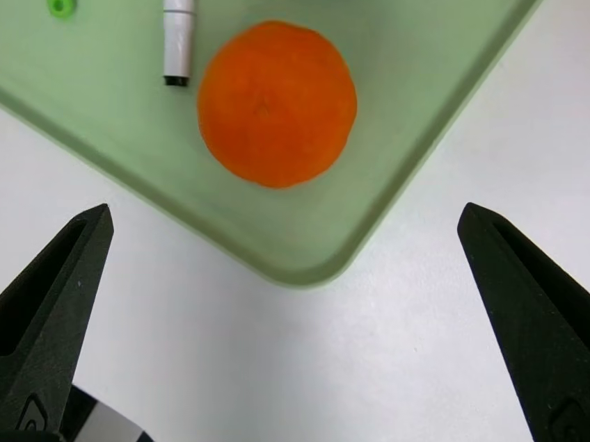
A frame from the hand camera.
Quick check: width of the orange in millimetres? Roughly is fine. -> I'd estimate 67 mm.
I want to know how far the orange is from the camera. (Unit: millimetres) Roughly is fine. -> Approximately 179 mm.
